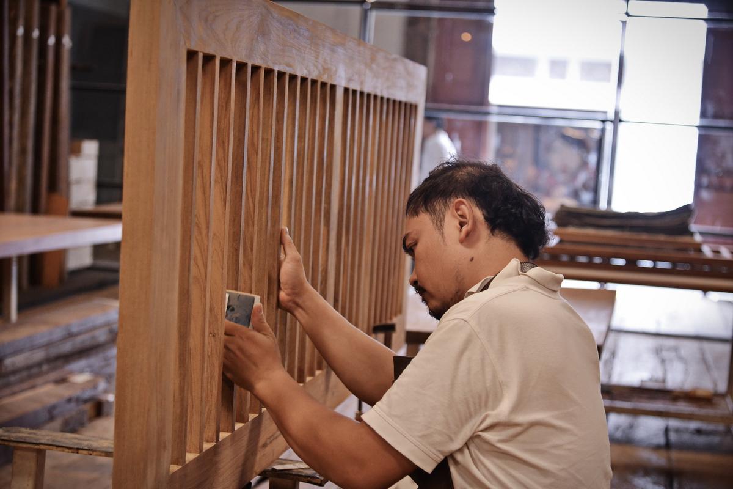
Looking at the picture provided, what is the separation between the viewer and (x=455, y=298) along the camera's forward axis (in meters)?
1.42

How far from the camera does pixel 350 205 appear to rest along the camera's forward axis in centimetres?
204

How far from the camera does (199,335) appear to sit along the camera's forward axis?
1.34 m

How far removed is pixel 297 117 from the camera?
162 cm

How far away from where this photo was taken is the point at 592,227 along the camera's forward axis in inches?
144

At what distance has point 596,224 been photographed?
3662mm

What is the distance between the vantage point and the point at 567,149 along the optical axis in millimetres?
6559

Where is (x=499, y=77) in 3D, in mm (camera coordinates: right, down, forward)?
(1111, -1397, 6707)

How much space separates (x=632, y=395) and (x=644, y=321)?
3125 millimetres

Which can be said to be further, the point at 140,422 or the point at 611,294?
the point at 611,294

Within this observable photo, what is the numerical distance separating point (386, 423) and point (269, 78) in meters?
0.67

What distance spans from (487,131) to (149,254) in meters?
5.83

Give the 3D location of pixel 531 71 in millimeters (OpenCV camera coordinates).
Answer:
(1357, -1422, 6609)

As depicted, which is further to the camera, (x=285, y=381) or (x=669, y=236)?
(x=669, y=236)

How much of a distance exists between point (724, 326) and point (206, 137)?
6128 mm

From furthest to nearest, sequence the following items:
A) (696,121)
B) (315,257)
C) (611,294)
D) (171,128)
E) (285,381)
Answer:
1. (696,121)
2. (611,294)
3. (315,257)
4. (285,381)
5. (171,128)

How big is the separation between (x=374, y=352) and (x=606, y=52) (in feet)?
17.3

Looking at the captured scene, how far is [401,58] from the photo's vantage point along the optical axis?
230 cm

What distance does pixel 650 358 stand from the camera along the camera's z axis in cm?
562

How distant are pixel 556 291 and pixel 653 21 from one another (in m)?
5.54

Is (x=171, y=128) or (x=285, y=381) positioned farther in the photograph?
(x=285, y=381)

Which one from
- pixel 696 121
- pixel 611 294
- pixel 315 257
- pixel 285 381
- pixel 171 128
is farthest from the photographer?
pixel 696 121

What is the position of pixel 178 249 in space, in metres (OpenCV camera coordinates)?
(-0.29, 0.01, 1.22)
